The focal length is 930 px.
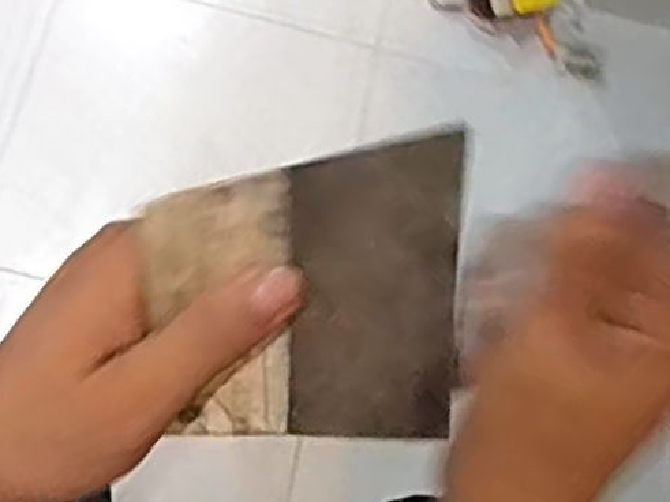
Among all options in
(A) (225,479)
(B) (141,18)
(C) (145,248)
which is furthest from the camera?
(B) (141,18)

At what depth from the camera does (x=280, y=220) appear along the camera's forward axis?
0.912 feet

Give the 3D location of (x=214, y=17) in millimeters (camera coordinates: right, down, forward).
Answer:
(-238, -464, 1818)

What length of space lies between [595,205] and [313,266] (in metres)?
0.094

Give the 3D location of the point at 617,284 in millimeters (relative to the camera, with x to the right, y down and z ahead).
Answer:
(89, 10, 300)

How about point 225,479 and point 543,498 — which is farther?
point 225,479

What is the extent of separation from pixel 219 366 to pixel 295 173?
6.2 cm

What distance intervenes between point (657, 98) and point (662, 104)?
1.6 centimetres

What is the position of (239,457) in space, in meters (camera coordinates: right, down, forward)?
(-0.150, 0.324, 1.451)

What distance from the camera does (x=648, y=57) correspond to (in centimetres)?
186.5

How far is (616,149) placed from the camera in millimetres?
1942

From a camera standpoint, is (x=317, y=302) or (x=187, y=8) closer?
(x=317, y=302)

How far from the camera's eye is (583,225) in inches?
12.00

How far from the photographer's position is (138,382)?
26.6cm

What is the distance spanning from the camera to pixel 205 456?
1445 millimetres

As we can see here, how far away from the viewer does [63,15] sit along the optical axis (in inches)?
69.11

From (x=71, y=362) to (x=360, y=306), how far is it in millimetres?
92

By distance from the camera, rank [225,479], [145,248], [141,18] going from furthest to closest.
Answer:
1. [141,18]
2. [225,479]
3. [145,248]

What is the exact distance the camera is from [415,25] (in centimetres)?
186.7

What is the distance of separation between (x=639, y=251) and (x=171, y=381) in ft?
0.496

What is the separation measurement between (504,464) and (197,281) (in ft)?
0.372

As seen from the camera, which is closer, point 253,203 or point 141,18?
point 253,203

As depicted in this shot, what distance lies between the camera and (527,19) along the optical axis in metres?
1.873
